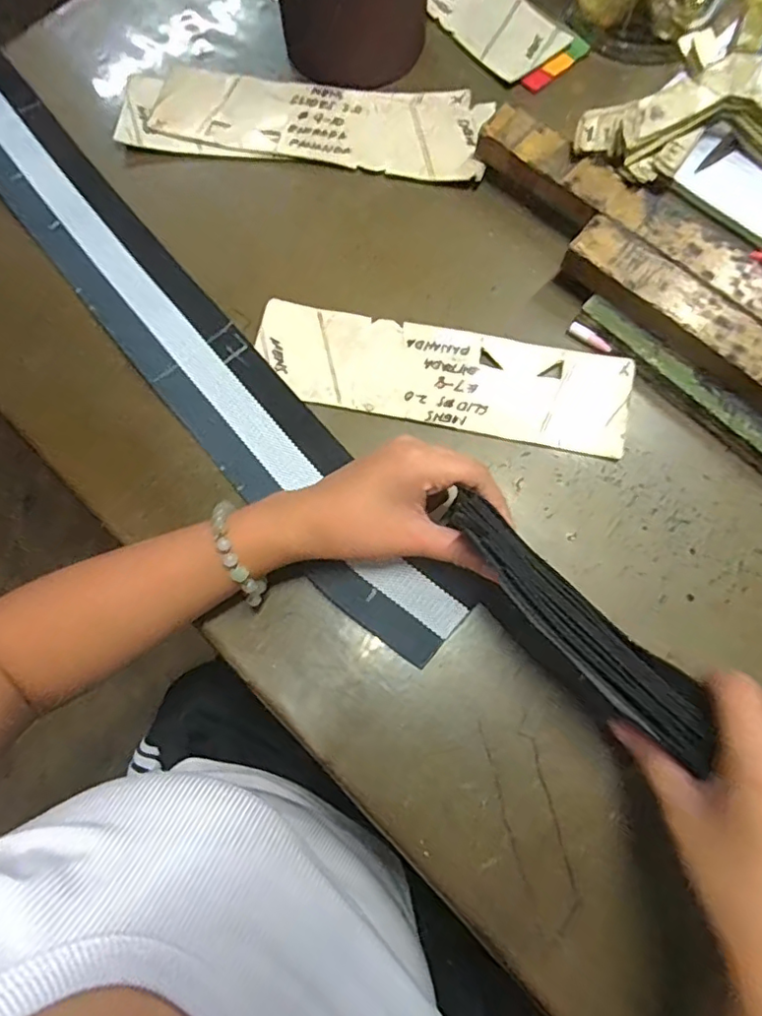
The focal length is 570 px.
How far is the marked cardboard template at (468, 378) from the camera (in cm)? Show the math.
Edge pixels: (255, 347), (628, 410)
True size ≈ 27.5 cm
Size in pixels = √((628 - 255)² + (410 - 347)²) = 378 px
Distance = focal length × true size / size in pixels = 570 × 27.5 / 378 = 41.5 cm
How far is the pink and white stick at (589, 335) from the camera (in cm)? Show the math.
Edge pixels: (569, 325), (612, 352)
True size ≈ 3.7 cm
Size in pixels = √((612 - 569)² + (352 - 325)²) = 51 px
Distance = focal length × true size / size in pixels = 570 × 3.7 / 51 = 41.4 cm
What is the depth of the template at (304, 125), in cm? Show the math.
Edge pixels: (120, 108), (478, 140)
True size ≈ 30.0 cm
Size in pixels = √((478 - 120)² + (140 - 108)²) = 359 px
Distance = focal length × true size / size in pixels = 570 × 30.0 / 359 = 47.6 cm
